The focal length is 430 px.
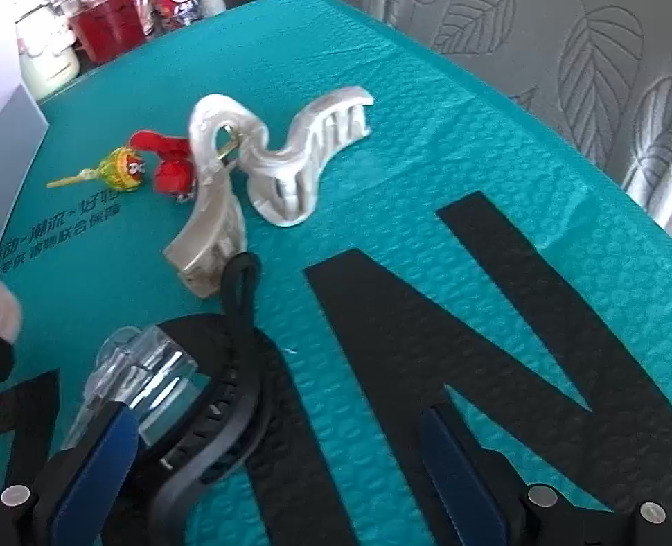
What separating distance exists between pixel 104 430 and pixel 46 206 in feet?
0.730

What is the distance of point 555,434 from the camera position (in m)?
0.109

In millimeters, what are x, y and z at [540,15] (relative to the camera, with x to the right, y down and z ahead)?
(194, -231, 304)

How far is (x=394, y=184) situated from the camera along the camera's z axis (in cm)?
19.2

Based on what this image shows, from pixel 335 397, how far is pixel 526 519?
3.03 inches

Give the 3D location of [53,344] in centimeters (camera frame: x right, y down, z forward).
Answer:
(-12.8, 3.2, 16.2)

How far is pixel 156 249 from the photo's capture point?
0.626 ft

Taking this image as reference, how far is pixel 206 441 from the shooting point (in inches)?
4.45

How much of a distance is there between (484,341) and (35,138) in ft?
1.275

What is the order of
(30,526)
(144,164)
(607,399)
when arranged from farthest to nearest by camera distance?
(144,164) > (607,399) > (30,526)

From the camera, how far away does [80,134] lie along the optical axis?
296 mm

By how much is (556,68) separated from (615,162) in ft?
0.314

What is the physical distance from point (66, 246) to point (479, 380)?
21.7 cm

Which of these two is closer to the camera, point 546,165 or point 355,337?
point 355,337

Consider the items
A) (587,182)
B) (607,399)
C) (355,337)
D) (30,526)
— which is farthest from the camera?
(587,182)

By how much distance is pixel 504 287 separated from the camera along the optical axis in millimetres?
147

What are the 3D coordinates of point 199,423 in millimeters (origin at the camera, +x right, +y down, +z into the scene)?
(-40, 45, 118)

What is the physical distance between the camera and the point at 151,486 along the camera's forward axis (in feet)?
0.351

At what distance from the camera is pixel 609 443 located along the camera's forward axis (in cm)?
10.1

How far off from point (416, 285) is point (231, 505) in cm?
9.9

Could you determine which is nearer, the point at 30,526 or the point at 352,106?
the point at 30,526

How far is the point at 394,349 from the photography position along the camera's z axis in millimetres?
142
